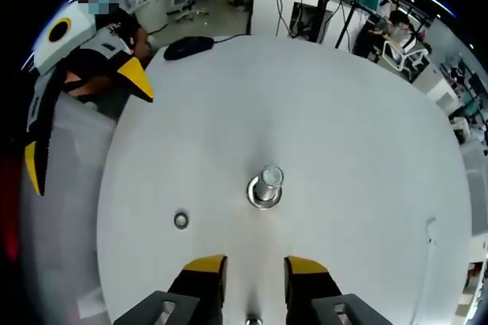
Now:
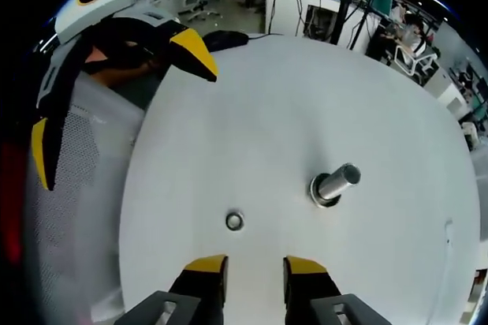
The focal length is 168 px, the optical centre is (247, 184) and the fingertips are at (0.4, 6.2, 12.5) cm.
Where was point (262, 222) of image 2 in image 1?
[205, 222]
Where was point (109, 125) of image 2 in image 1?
[85, 137]
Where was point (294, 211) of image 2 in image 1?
[233, 212]
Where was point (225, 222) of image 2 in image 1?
[173, 221]
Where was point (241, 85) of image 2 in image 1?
[198, 92]
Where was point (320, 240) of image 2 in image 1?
[259, 240]
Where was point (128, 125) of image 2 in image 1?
[101, 135]
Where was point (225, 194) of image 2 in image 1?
[175, 196]
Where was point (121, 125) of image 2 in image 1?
[95, 136]
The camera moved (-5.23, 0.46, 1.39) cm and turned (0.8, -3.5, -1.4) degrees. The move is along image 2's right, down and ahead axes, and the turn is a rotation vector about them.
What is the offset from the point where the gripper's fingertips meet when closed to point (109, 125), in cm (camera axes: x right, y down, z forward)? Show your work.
In image 1: (85, 137)
Lens distortion: too large to triangulate
Estimated depth ~ 17.3 cm
Right of the camera ~ -20.4 cm
Down from the camera ~ -8.8 cm
From the fingertips = (right, down, depth) - fingertips = (-20.4, -8.8, 17.3) - (0.4, 6.2, 12.5) = (-20.8, -15.0, 4.8) cm
Between the fingers? no
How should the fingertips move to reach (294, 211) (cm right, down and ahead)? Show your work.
In image 1: (233, 212)
Lens distortion: small
Without the rotation = (233, 212) rotated by (-0.8, 3.5, 1.4) degrees = (243, 214)
Disparity in x = 243 - 294 = -51 px
Pixels from centre = 243 - 247 = -4 px
Depth = (focal length * move right - pixels from centre * move ahead) / disparity = (168 * (-5.23) - (-4) * 1.39) / (-51) = (-878.64 - (-5.56)) / (-51) = -873.08 / (-51) = 17.1 cm
Right of the camera ~ 4.9 cm
Down from the camera ~ 2.9 cm
From the fingertips = (right, down, depth) - fingertips = (4.9, 2.9, 17.1) - (0.4, 6.2, 12.5) = (4.5, -3.3, 4.6) cm
Between the fingers? no
